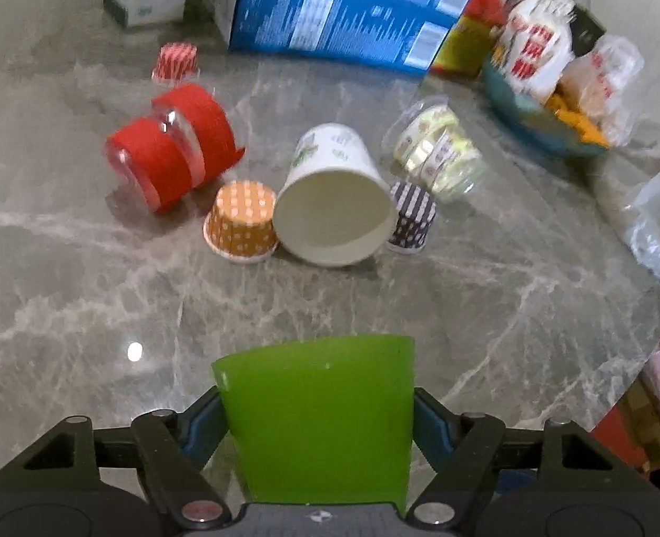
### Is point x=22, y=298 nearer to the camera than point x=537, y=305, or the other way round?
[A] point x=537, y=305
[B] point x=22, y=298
[B]

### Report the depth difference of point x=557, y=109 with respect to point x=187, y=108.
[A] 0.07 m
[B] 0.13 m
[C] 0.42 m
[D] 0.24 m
[D]

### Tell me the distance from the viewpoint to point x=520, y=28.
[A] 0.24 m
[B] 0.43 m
[B]

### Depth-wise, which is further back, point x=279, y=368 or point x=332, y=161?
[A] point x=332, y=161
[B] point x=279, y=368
[A]

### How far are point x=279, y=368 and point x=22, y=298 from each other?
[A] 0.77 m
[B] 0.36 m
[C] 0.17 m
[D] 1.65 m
[C]

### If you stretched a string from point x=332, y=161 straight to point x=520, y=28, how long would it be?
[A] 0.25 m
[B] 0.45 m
[B]

